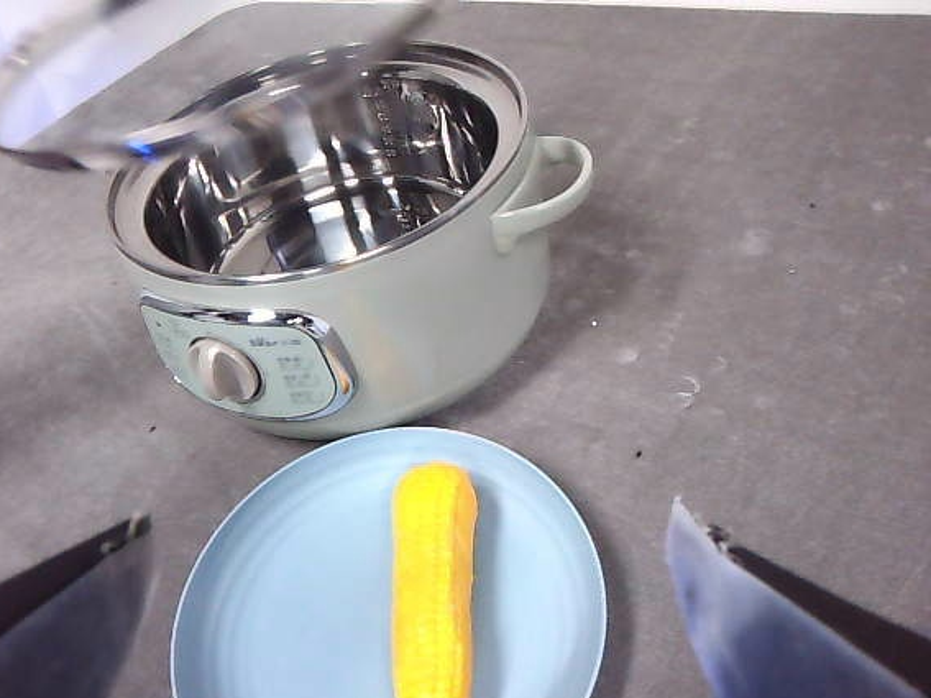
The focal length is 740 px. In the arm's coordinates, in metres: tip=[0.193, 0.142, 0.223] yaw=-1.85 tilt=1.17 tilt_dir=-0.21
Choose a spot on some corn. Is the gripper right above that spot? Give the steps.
Corn: at (435, 505)
Going straight down, the gripper lands: below the image
Offset right in the image: about -0.018 m
Offset up in the image: about 0.135 m
Image right, in the arm's axes = (cos(yaw), sin(yaw)) = (cos(-1.85), sin(-1.85)) = (-0.276, -0.961)
Image up, in the arm's axes = (-sin(yaw), cos(yaw)) = (0.961, -0.276)
Move = offset right * image right + offset up * image up = -0.018 * (-0.276, -0.961) + 0.135 * (0.961, -0.276) = (0.135, -0.020) m
Target = tip + move = (0.193, 0.142) + (0.135, -0.020) = (0.328, 0.122) m
Distance to move = sqrt(0.135^2 + (-0.020)^2) = 0.136 m
Lined up (within 0.02 m)? 0.136 >= 0.02, so no
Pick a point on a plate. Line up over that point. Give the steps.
Plate: at (283, 693)
Going straight down, the gripper lands: below the image
Offset right in the image: about -0.093 m
Offset up in the image: about 0.065 m
Image right, in the arm's axes = (cos(yaw), sin(yaw)) = (cos(-1.85), sin(-1.85)) = (-0.276, -0.961)
Image up, in the arm's axes = (-sin(yaw), cos(yaw)) = (0.961, -0.276)
Move = offset right * image right + offset up * image up = -0.093 * (-0.276, -0.961) + 0.065 * (0.961, -0.276) = (0.088, 0.071) m
Target = tip + move = (0.193, 0.142) + (0.088, 0.071) = (0.281, 0.213) m
Distance to move = sqrt(0.088^2 + 0.071^2) = 0.113 m
Already lined up (within 0.02 m)? 0.113 >= 0.02, so no
